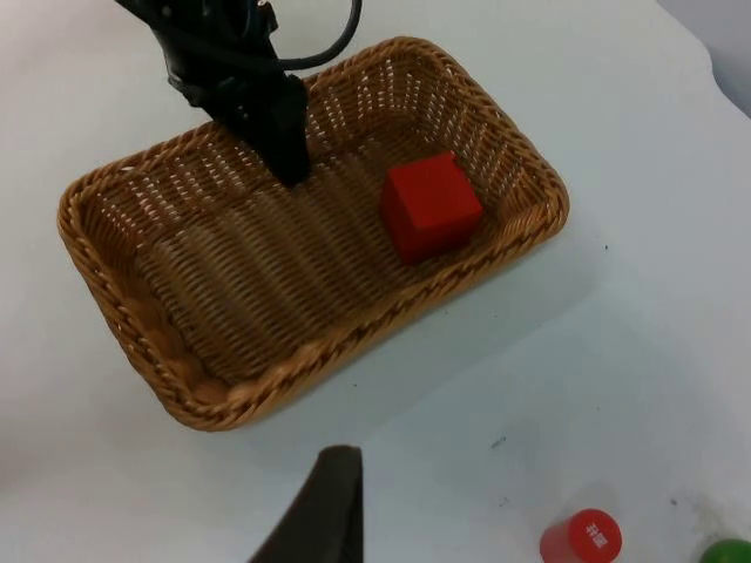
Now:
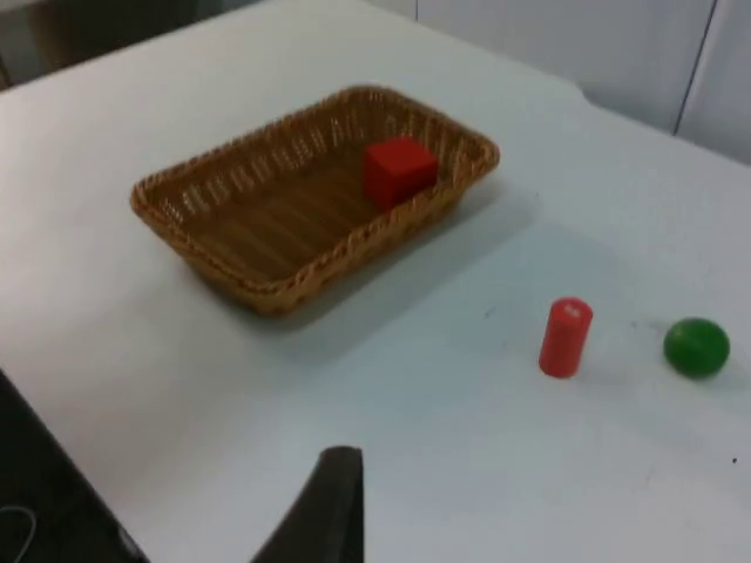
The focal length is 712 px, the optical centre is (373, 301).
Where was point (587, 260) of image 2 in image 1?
[643, 375]
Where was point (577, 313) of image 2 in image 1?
[603, 541]
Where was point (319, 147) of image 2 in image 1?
[336, 122]
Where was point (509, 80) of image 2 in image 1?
[621, 19]
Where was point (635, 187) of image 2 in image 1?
[738, 255]
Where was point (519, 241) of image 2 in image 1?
[564, 323]
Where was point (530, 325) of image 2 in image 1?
[545, 472]
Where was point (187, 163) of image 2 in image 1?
[145, 154]
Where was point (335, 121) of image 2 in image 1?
[362, 87]
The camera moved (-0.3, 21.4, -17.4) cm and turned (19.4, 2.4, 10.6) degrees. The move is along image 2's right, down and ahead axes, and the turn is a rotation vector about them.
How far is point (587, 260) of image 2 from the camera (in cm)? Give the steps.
In image 1: (643, 375)
Lens distortion: small
With the camera's turn undone = (643, 375) rotated by (-19.4, -2.4, -10.6) degrees = (664, 578)
Parallax in y = 578 - 260 = 318 px
Pixels from centre = 578 - 301 = 277 px
Depth = (focal length · move down - pixels from centre · move ahead) / parallax = (712 · 21.4 - 277 · (-17.4)) / 318 = (15236.8 - (-4819.8)) / 318 = 20056.6 / 318 = 63.1 cm
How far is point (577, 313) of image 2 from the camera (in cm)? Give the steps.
In image 1: (603, 541)
Lens distortion: small
With the camera's turn undone = (603, 541) rotated by (-19.4, -2.4, -10.6) degrees = (681, 792)
Parallax in y = 792 - 313 = 479 px
Pixels from centre = 792 - 301 = 491 px
Depth = (focal length · move down - pixels from centre · move ahead) / parallax = (712 · 21.4 - 491 · (-17.4)) / 479 = (15236.8 - (-8543.4)) / 479 = 23780.2 / 479 = 49.6 cm
